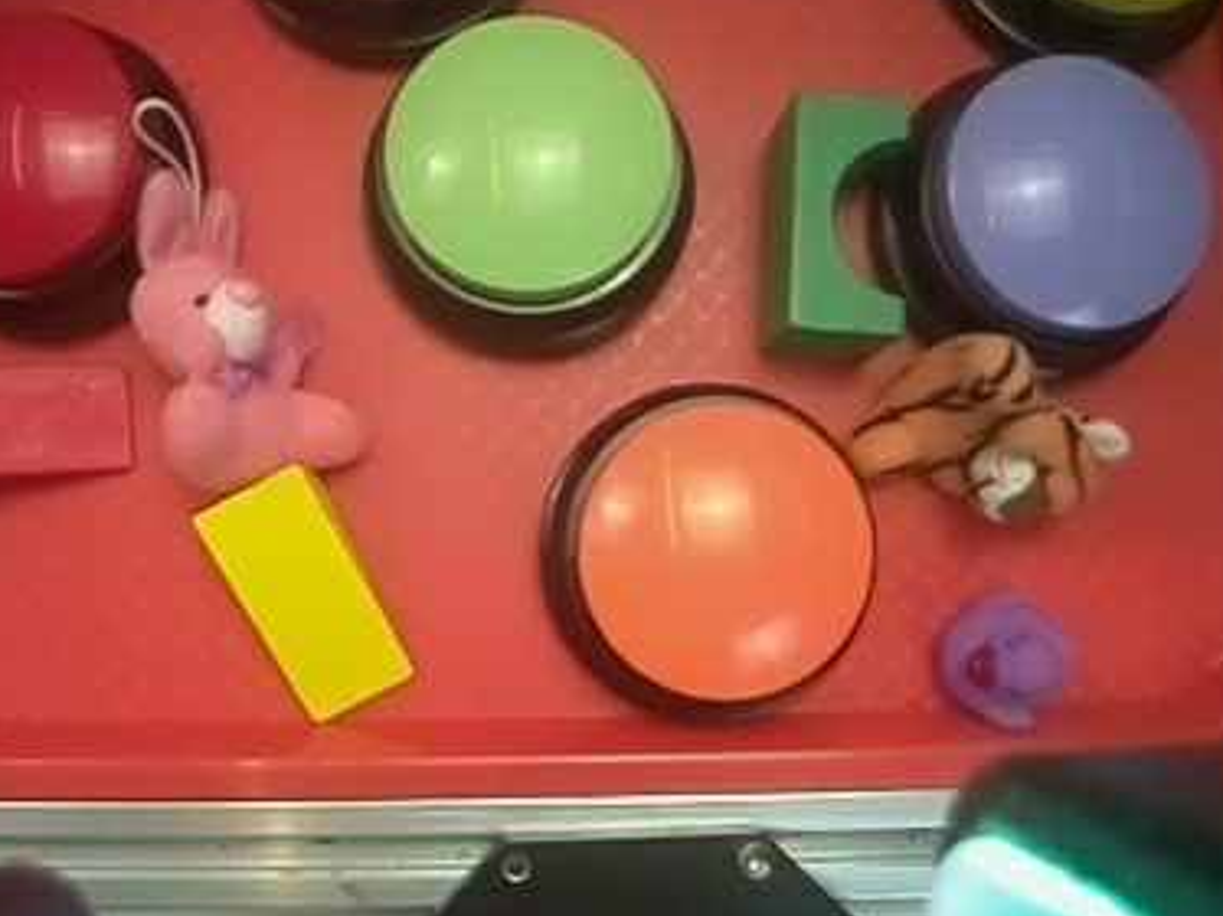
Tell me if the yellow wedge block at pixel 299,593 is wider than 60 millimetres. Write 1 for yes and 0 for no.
0
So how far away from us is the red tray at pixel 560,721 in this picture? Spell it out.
Two hundred eighty-six millimetres.
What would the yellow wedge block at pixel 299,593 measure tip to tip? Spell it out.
Sixty-three millimetres.
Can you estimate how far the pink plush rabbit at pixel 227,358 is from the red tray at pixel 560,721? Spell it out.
One hundred twenty-five millimetres.
